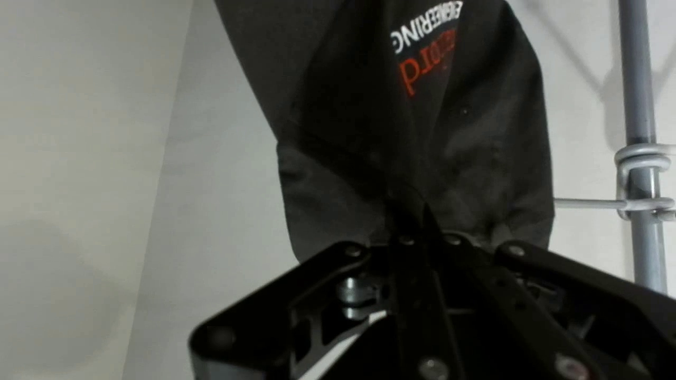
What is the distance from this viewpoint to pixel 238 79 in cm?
115.9

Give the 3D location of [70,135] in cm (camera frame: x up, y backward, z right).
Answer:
(15.3, -106.4, -74.2)

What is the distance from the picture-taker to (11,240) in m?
0.95

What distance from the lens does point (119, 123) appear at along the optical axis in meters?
1.18

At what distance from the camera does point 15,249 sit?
3.136 ft

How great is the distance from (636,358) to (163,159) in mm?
1371

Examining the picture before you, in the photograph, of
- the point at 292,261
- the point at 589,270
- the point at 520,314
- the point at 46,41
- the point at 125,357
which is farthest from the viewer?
the point at 125,357

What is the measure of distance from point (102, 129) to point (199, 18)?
1.699 ft

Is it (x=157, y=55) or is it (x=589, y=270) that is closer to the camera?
(x=589, y=270)

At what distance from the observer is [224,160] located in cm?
111.5

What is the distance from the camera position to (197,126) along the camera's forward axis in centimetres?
122.5

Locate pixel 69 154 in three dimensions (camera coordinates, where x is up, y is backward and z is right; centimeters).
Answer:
(9.9, -106.0, -74.0)

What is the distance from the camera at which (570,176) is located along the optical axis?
2.002ft

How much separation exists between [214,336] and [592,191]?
65.2cm

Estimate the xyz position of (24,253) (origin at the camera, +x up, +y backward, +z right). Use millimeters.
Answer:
(-156, -970, -791)

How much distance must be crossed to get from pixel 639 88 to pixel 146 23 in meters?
1.33

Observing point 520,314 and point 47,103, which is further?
point 47,103

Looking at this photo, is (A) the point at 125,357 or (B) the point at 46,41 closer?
(B) the point at 46,41

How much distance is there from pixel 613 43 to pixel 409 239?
68.5cm

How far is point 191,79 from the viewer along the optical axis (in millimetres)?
1303

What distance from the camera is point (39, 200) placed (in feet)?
3.28

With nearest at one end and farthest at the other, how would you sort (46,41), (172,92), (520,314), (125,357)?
(520,314) → (46,41) → (125,357) → (172,92)

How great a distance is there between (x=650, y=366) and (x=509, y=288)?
34mm
